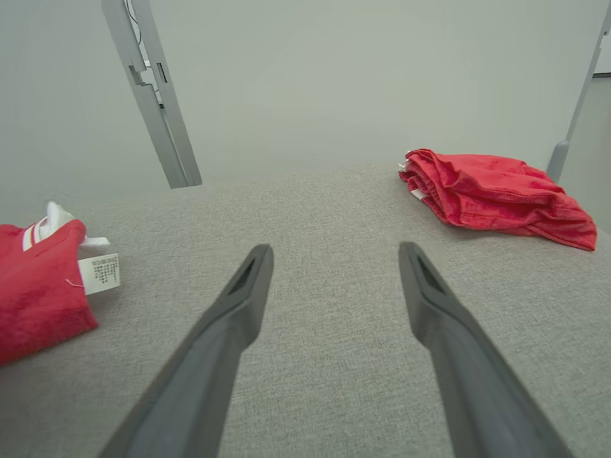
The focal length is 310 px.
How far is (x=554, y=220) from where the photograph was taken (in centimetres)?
27.2

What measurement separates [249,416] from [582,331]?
227mm

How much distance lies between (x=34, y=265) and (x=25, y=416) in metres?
0.098

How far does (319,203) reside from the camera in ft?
1.195

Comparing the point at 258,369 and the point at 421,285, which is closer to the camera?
the point at 421,285

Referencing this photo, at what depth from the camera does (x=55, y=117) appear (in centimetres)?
64.3

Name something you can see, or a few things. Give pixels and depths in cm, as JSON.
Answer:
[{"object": "jersey", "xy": [11, 299], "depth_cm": 21.1}, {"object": "small white care label", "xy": [100, 272], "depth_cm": 24.9}]

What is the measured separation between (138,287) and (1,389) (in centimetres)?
10.3

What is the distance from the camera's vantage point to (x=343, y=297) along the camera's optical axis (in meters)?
0.241

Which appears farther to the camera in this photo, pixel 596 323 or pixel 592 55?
pixel 592 55

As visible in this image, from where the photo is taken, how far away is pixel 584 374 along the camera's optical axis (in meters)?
0.179

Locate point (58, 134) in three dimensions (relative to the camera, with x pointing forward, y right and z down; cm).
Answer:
(66.2, -51.3, -19.7)

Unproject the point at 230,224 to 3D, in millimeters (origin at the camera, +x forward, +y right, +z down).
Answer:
(338, -80, -5)

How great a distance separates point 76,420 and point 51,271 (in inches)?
3.99

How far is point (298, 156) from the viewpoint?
2.468ft

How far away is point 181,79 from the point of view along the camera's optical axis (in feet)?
2.089

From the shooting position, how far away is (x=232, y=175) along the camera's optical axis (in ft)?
2.488

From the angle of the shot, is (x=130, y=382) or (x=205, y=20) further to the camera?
(x=205, y=20)
